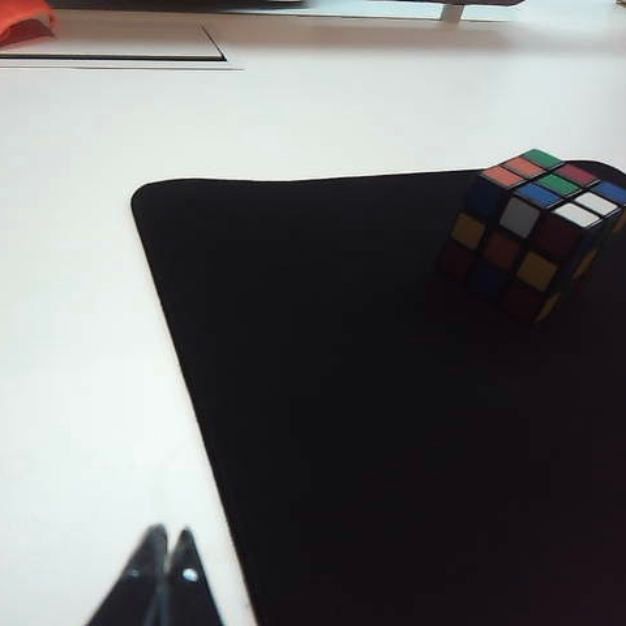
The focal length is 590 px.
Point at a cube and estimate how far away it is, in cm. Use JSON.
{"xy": [534, 227], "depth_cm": 27.1}
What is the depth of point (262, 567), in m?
0.190
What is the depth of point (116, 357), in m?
0.254
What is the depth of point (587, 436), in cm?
24.4
